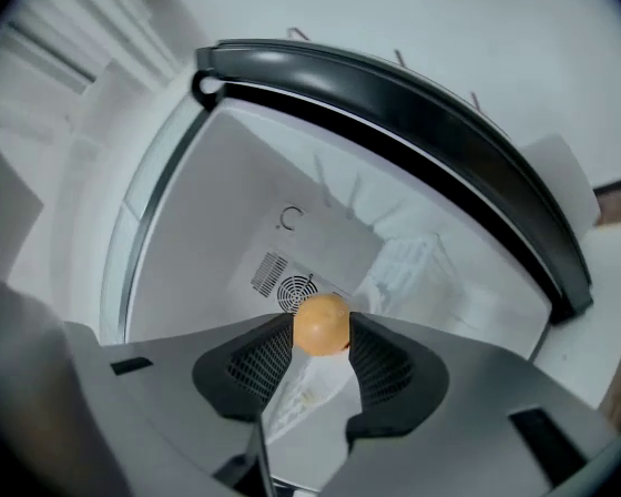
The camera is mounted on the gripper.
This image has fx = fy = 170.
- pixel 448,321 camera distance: 22 centimetres
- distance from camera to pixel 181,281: 20 centimetres
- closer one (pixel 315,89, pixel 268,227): Pixel 315,89
